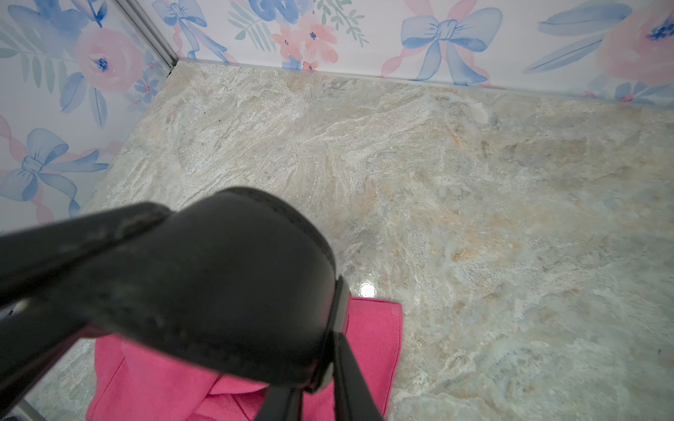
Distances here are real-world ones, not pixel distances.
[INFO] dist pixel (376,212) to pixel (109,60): 70cm
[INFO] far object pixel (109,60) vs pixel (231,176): pixel (109,60)
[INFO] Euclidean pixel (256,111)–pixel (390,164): 31cm
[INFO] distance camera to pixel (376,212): 38cm
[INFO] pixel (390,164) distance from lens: 41cm
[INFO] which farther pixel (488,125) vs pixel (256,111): pixel (256,111)
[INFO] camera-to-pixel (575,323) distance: 29cm
